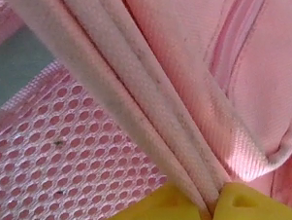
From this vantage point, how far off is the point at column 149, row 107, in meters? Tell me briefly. The camera sees the point at column 149, row 107 at a depth of 0.075 meters.
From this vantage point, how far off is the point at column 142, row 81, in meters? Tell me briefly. The camera sees the point at column 142, row 81 at a depth of 0.073 meters.
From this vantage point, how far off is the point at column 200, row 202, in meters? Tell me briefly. The camera sees the point at column 200, row 202 at a depth of 0.081 meters.
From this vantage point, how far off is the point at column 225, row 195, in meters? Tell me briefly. The camera sees the point at column 225, row 195 at a depth of 0.083 meters.
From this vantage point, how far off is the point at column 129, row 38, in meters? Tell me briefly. The camera sees the point at column 129, row 38 at a depth of 0.071 meters.
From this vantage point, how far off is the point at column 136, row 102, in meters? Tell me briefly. The camera sees the point at column 136, row 102 at a depth of 0.076 meters.
